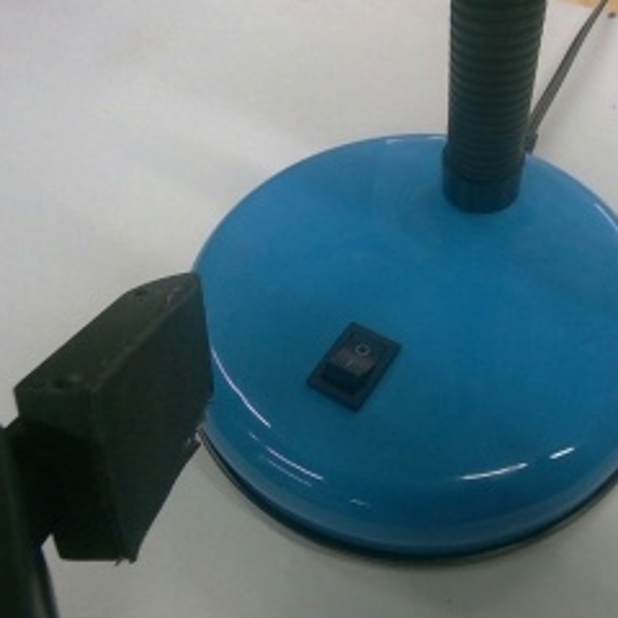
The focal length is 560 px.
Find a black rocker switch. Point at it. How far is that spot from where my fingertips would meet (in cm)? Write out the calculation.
Where the fingertips would meet: at (429, 341), depth ~ 11.2 cm
Black rocker switch: at (351, 369), depth ~ 13.9 cm
Ahead = object depth - fingertip depth = 13.9 - 11.2 = 2.7 cm
Right of the fingertips ~ -1.7 cm
Down from the fingertips ~ 0.9 cm
Distance = sqrt(ahead**2 + right**2 + down**2) = sqrt(2.7**2 + (-1.7)**2 + 0.9**2) = 3.3 cm
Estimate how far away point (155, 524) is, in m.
0.143
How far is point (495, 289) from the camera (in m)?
0.155
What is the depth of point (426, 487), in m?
0.126
